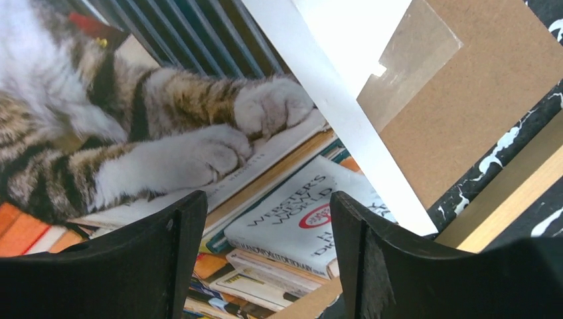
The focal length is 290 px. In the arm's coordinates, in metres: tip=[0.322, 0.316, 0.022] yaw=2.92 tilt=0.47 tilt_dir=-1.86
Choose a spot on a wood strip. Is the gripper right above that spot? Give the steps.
Wood strip: pixel (532, 172)
Spot straight below the gripper: (266, 193)
Offset right in the image ~ 0.136 m
Offset up in the image ~ 0.013 m
Image right, in the arm's axes = (cos(yaw), sin(yaw)) = (cos(2.92), sin(2.92)) = (-0.976, 0.220)
Image up, in the arm's axes = (-sin(yaw), cos(yaw)) = (-0.220, -0.976)
Move = offset right * image right + offset up * image up = 0.136 * (-0.976, 0.220) + 0.013 * (-0.220, -0.976) = (-0.136, 0.017) m
Target = tip + move = (0.322, 0.316) + (-0.136, 0.017) = (0.186, 0.333) m
Distance to move = sqrt((-0.136)**2 + 0.017**2) = 0.137 m
Lined up (within 0.02 m)? 0.137 >= 0.02, so no
